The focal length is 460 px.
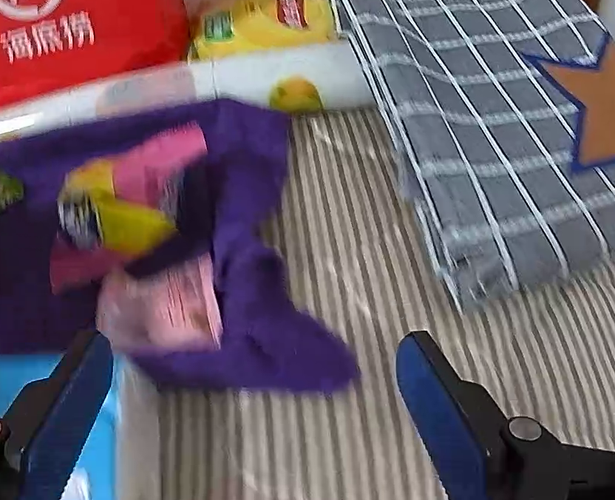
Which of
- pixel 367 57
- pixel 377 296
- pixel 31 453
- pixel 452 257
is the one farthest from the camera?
pixel 367 57

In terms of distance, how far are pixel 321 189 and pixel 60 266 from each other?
0.599ft

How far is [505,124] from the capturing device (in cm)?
29.8

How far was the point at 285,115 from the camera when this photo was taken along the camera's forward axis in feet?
1.085

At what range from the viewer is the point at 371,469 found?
20.3 centimetres

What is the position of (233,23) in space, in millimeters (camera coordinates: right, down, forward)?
(-63, -206, 376)

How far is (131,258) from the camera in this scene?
9.51 inches

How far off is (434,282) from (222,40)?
0.269m

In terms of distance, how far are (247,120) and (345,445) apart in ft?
0.731

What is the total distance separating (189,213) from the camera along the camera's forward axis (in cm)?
27.0

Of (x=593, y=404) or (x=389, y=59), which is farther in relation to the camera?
(x=389, y=59)

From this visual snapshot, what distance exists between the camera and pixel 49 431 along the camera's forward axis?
2.74 inches

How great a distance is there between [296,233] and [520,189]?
0.486 feet

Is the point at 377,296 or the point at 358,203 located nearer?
the point at 377,296

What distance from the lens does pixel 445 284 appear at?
267mm

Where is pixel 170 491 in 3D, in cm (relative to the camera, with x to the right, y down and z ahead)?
(-6.4, 12.0, 19.5)

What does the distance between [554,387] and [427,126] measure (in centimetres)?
17.2

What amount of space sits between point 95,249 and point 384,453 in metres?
0.188

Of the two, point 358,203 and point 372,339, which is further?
point 358,203

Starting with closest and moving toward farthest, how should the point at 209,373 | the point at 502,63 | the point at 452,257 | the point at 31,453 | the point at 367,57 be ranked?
the point at 31,453
the point at 209,373
the point at 452,257
the point at 367,57
the point at 502,63

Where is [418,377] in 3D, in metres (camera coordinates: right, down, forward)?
(0.026, 0.029, 0.100)

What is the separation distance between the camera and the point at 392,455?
20.7 cm

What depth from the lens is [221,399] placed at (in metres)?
0.226
